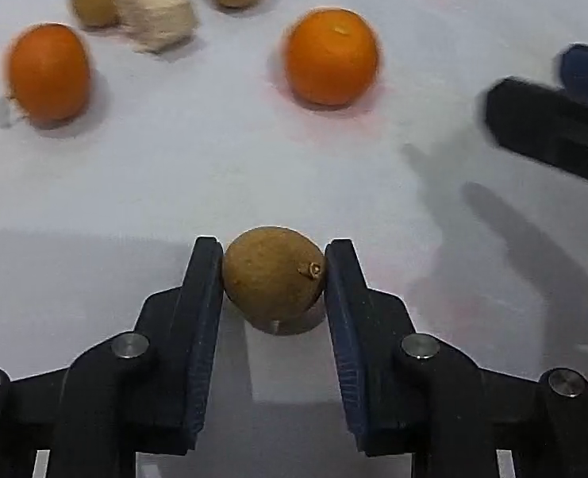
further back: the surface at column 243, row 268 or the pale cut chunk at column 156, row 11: The pale cut chunk at column 156, row 11
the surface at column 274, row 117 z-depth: 161 millimeters
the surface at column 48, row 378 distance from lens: 78 millimeters
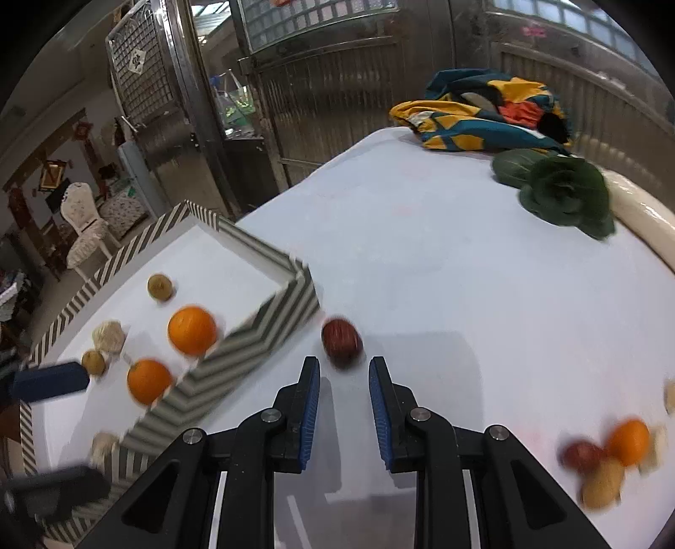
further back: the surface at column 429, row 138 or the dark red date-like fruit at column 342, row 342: The surface at column 429, row 138
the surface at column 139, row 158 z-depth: 1576 millimeters
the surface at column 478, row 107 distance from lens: 323 millimeters
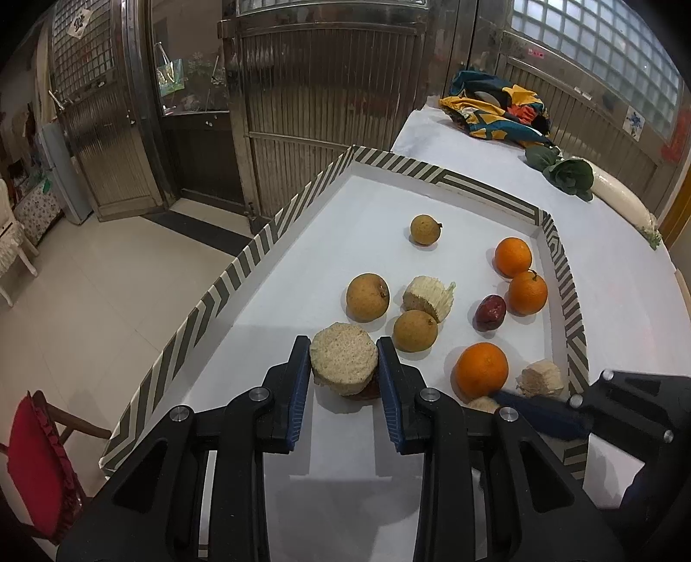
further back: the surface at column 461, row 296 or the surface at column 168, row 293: The surface at column 168, row 293
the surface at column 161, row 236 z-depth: 1329 millimeters
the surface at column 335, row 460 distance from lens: 111 millimeters
